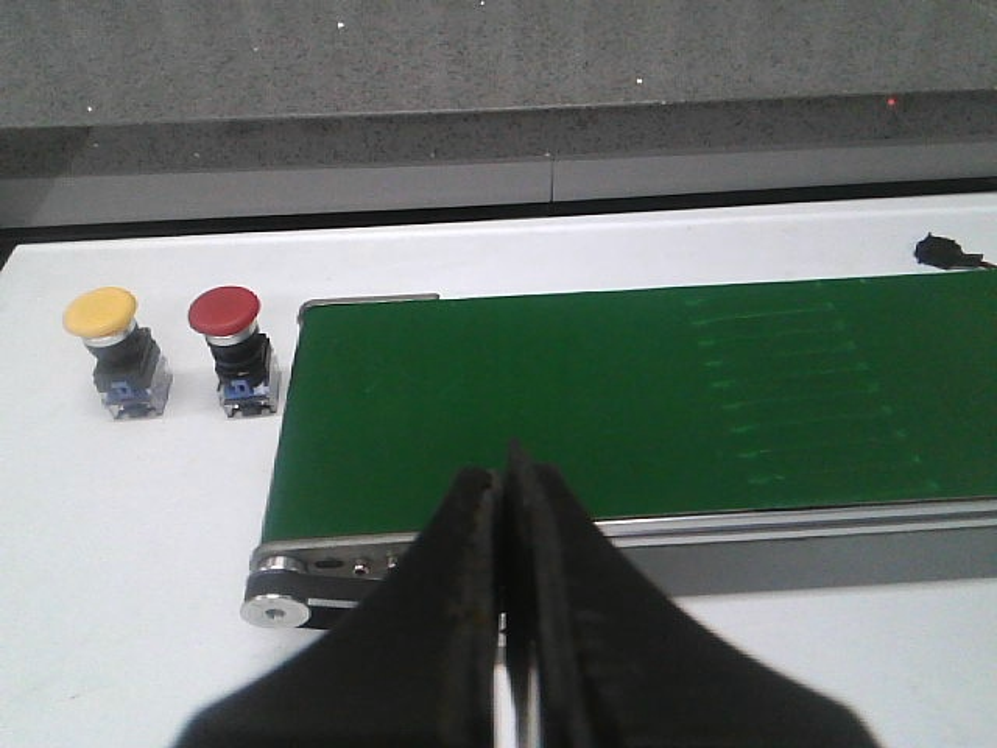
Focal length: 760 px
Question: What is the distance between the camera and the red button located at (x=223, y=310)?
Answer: About 42.3 cm.

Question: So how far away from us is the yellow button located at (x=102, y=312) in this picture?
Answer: About 42.3 cm.

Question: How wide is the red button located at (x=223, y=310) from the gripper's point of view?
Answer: About 3.7 cm.

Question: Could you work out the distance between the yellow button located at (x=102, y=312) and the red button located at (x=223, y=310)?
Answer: About 6.6 cm.

